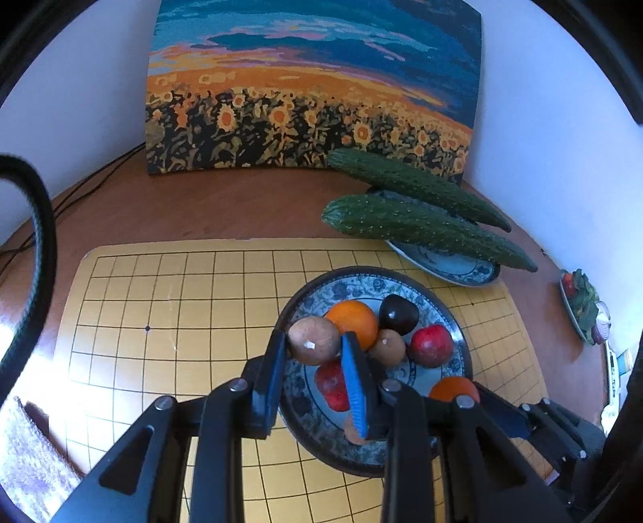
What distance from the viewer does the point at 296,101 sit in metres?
0.243

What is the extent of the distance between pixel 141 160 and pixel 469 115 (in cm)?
52.5

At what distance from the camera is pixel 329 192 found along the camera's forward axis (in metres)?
0.275

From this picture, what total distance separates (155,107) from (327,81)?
0.210 metres

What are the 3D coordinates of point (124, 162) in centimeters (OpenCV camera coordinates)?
(-27.1, -16.1, 25.5)

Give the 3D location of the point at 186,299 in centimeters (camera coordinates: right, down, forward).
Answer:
(-9.0, 1.9, 16.1)

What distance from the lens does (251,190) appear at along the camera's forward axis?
25.5 cm

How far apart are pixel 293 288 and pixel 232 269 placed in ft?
0.162

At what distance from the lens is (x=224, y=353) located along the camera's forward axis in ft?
0.476

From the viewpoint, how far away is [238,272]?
0.605 feet

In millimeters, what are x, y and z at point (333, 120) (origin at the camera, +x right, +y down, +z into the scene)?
(28, -193, 267)

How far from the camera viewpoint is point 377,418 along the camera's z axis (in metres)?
0.067

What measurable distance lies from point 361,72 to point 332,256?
248 mm

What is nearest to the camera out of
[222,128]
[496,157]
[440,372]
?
[440,372]

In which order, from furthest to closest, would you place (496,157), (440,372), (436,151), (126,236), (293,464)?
1. (496,157)
2. (436,151)
3. (126,236)
4. (440,372)
5. (293,464)

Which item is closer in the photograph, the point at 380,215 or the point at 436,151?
the point at 380,215

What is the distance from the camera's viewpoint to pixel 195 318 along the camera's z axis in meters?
0.155

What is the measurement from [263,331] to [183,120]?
0.254 meters

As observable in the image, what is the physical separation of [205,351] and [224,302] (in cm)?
3.8

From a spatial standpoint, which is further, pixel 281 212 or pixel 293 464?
pixel 281 212

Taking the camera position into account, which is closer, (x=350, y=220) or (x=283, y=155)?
(x=350, y=220)

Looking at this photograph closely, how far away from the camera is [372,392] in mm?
76

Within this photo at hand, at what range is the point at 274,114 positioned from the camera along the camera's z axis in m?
0.247
